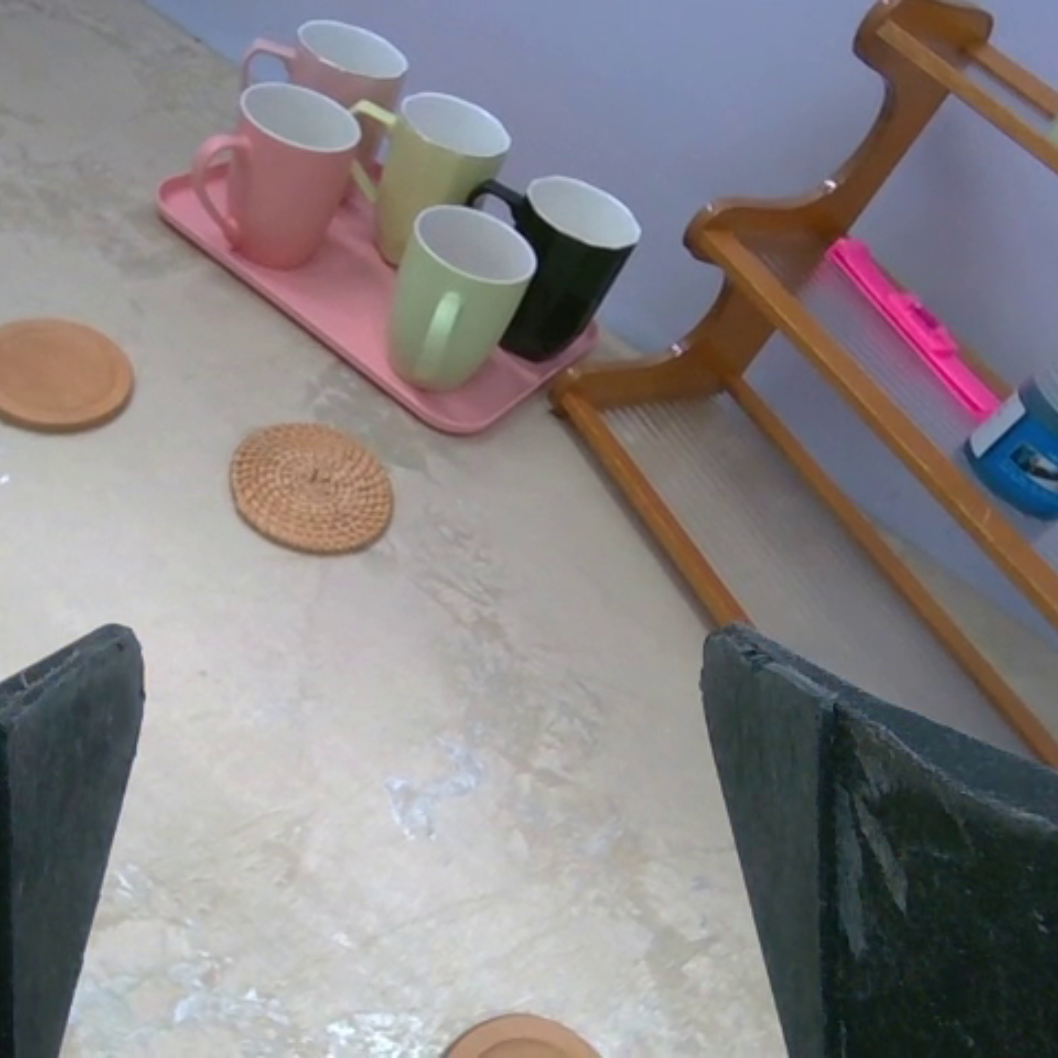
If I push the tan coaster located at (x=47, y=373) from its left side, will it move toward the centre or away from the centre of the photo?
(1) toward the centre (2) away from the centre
1
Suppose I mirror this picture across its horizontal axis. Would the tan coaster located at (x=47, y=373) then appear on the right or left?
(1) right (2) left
2
